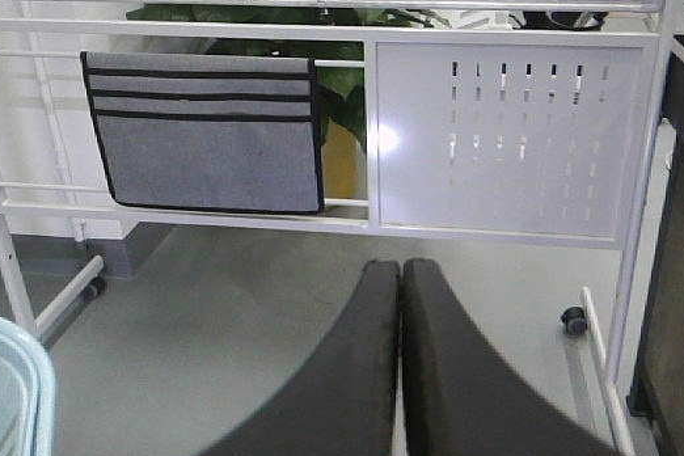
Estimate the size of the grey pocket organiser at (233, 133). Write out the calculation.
Actual size ≈ 39.7 cm
Opposite edges: (96, 129), (319, 136)
Apparent size = √((319 - 96)² + (136 - 129)²) = 223 px
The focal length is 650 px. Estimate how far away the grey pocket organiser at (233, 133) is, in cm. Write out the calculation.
Distance from the camera = focal length × actual size / apparent size = 650 × 39.7 / 223 = 115.7 cm
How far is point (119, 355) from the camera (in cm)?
145.3
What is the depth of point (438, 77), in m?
1.043
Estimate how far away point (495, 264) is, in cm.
174.9
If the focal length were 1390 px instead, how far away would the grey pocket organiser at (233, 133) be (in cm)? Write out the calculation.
Distance from the camera = focal length × actual size / apparent size = 1390 × 39.7 / 223 = 247.5 cm
